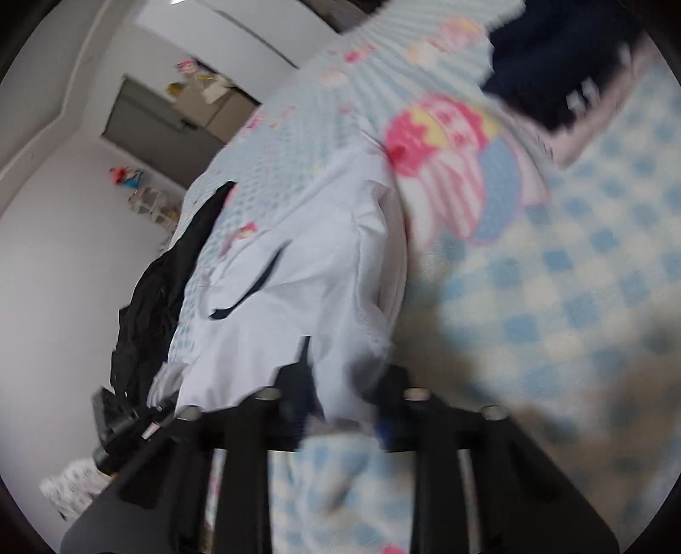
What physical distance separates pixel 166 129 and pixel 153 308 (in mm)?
2511

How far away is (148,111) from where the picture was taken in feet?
5.594

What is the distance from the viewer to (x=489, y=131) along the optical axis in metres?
0.141

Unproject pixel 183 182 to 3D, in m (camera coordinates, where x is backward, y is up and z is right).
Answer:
(-2.562, 1.125, -1.821)

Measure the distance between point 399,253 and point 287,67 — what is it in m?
1.923

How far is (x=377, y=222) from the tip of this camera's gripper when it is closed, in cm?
7.1

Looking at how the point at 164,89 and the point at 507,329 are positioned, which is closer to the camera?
the point at 507,329

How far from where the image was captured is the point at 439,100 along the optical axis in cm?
19.4

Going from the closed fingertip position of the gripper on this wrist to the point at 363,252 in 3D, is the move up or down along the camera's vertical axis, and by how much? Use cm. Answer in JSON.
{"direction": "up", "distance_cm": 4.9}

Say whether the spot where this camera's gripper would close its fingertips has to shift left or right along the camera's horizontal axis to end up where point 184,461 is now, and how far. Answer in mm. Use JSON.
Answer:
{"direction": "left", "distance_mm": 42}

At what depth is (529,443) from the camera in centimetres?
4.9

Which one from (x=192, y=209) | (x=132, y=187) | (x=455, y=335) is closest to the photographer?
(x=455, y=335)

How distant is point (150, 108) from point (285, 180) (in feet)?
8.758

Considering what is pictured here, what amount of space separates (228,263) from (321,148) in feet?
0.719

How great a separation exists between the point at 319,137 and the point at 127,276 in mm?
2330

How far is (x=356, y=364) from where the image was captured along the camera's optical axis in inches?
3.75

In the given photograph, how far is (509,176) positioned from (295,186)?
28.5 centimetres

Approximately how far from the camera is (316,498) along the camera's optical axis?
0.113m

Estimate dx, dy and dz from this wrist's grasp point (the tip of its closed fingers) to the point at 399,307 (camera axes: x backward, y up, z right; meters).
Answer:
(-0.004, 0.021, 0.031)

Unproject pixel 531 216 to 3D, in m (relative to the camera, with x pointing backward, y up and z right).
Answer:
(-0.102, 0.031, 0.097)

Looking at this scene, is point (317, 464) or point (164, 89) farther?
point (164, 89)

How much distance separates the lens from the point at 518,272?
0.100 m

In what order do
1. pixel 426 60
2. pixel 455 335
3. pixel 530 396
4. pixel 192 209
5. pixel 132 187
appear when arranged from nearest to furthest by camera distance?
pixel 530 396, pixel 455 335, pixel 426 60, pixel 192 209, pixel 132 187

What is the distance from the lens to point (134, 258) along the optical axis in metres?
1.903

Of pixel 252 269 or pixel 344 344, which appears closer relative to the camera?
pixel 344 344

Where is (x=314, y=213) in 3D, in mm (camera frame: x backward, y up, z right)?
(-252, 63, -23)

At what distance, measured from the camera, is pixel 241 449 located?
0.054 m
